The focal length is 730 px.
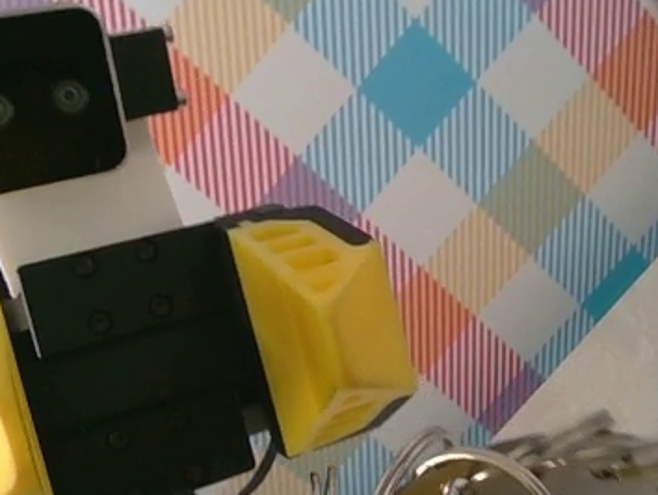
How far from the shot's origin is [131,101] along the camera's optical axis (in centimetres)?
18.9

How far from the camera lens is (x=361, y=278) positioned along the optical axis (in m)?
0.141

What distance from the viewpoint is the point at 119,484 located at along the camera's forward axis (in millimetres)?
179

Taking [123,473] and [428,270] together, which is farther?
[428,270]

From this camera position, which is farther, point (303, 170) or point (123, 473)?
point (303, 170)

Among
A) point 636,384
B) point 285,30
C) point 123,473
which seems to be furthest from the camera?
point 285,30

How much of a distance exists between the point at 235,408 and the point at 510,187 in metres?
0.631

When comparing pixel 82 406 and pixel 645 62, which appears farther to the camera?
pixel 645 62

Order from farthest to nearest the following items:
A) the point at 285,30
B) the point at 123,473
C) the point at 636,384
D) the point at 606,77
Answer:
the point at 606,77 → the point at 285,30 → the point at 636,384 → the point at 123,473

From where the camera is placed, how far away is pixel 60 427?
17.9cm

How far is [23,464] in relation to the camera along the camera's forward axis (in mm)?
108

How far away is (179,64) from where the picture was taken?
68.9 cm

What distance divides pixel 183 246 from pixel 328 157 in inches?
21.58

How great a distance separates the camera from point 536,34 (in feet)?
2.456

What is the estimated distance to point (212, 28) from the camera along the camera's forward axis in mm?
688

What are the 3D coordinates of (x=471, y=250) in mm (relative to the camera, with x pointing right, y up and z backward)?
(151, -4, -781)

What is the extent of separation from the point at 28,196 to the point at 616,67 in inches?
28.26

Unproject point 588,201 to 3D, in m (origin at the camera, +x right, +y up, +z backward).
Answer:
(0.280, 0.048, -0.797)

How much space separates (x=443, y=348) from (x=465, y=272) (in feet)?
0.286

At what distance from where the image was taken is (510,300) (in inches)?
31.57

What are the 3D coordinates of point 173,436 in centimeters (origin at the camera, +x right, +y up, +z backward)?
(-4.0, -4.9, -18.6)

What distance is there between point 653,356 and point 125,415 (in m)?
0.591

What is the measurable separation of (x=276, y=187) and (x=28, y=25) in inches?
21.80
